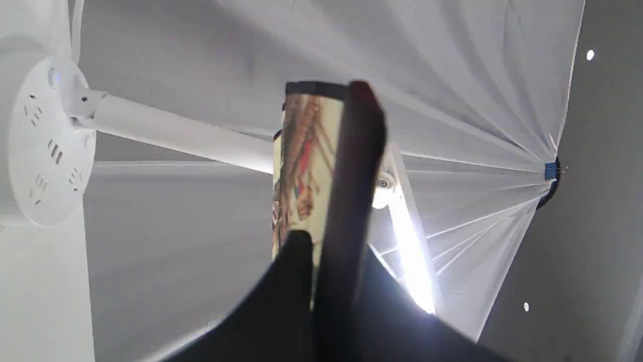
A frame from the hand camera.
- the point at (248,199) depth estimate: 1.33 metres
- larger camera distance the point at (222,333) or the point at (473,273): The point at (473,273)
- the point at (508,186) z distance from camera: 1.44 metres
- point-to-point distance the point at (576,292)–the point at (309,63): 1.58 metres
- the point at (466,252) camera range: 1.53 metres
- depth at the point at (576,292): 1.96 metres
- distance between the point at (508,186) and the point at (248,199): 0.82 metres
